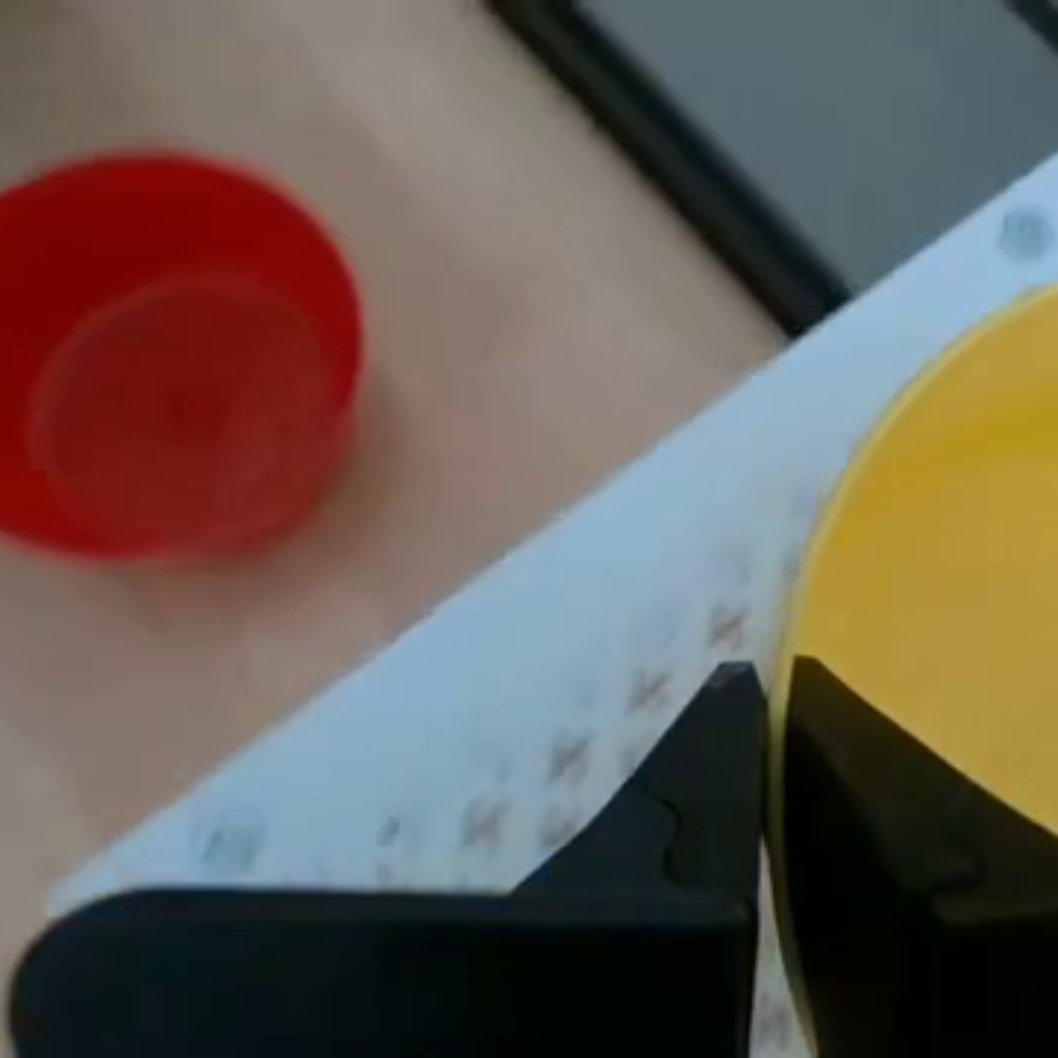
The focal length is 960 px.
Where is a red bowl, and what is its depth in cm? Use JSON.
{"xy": [124, 339], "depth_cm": 29.3}
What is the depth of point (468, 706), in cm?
14.1
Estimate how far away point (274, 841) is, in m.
0.134
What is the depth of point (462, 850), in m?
0.136
